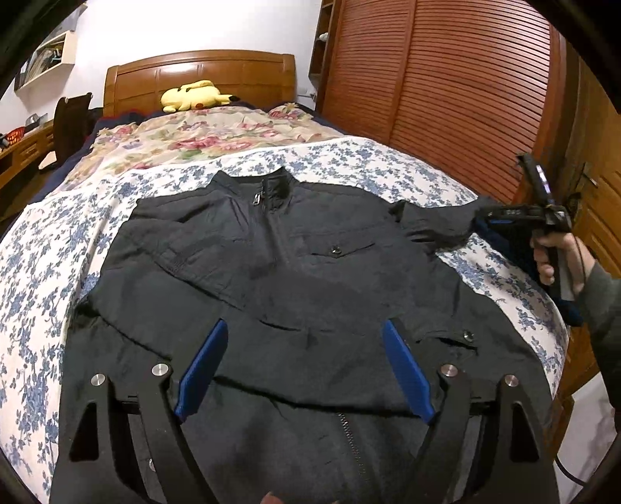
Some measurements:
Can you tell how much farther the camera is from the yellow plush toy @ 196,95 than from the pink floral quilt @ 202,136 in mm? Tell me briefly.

It's 231 millimetres farther away.

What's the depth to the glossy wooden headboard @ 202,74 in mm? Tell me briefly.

Maybe 1017 millimetres.

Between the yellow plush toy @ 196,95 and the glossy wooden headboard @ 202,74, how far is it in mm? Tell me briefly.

About 225 millimetres apart.

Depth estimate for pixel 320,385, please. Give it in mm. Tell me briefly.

150 millimetres.

